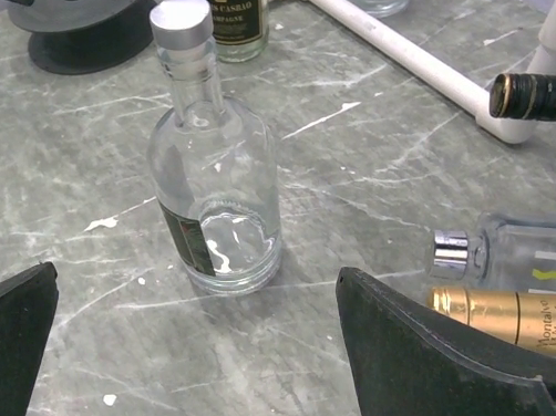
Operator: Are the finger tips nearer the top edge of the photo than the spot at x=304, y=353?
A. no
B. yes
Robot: B.
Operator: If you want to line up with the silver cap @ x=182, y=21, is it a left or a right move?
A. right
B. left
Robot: B.
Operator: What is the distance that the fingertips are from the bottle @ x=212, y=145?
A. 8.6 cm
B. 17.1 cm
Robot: B.
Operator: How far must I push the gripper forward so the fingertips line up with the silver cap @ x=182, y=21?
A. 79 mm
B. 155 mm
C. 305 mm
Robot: B.
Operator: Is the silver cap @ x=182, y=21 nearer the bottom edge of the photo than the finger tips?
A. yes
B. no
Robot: B.
